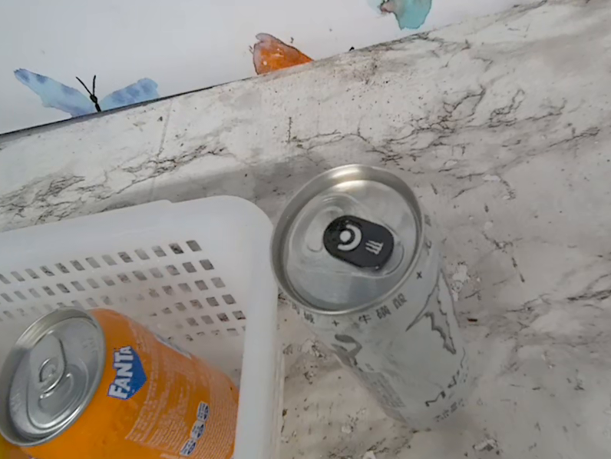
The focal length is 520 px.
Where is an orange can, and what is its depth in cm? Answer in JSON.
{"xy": [115, 404], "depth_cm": 20.9}
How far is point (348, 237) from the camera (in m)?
0.173
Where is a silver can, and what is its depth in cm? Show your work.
Position in the image: (356, 254)
Edges: (322, 342), (439, 252)
Size in the image = sqrt((439 - 322)^2 + (342 - 252)^2) = 148 px
Physical size ≈ 4.8 cm
Depth = focal length * physical size / size in the image = 520 * 4.8 / 148 = 16.9 cm
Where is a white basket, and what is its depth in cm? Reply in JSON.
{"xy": [172, 263], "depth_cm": 27.6}
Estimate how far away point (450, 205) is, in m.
0.336
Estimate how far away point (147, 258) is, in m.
0.276
